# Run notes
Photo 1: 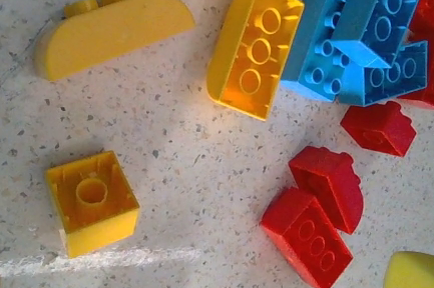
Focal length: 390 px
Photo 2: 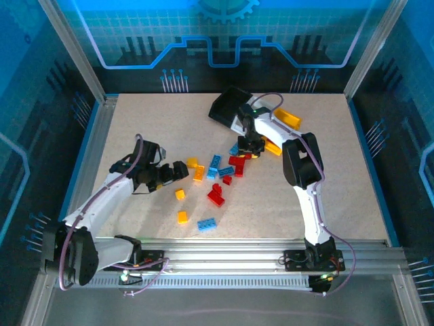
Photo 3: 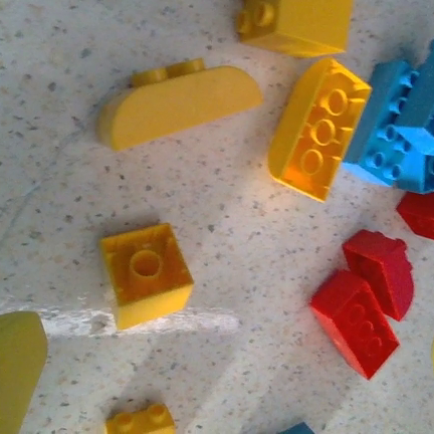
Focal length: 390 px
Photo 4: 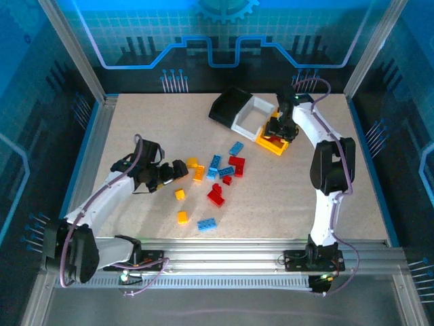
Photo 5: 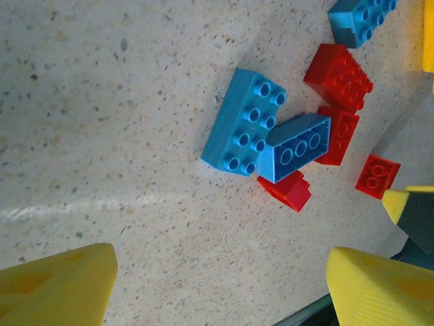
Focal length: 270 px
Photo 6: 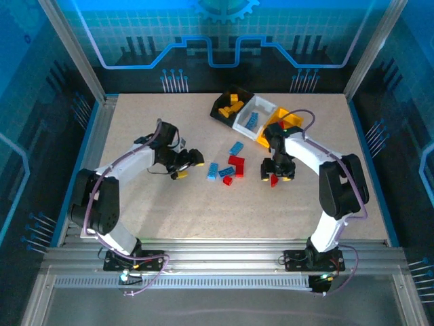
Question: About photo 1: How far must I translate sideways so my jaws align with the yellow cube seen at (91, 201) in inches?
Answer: 1.7 to the left

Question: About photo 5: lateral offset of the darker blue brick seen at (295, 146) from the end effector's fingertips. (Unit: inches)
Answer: 2.2 to the right

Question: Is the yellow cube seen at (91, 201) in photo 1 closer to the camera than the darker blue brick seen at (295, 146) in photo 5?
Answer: yes

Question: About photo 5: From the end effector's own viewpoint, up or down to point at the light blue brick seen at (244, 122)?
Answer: up

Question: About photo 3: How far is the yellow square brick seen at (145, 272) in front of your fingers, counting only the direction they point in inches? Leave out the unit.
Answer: 2.6

